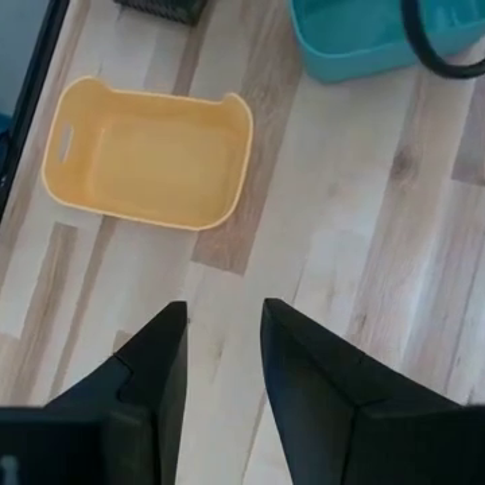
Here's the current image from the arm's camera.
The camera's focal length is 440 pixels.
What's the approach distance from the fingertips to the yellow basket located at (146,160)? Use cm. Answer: 29.3 cm
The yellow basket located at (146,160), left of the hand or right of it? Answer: left
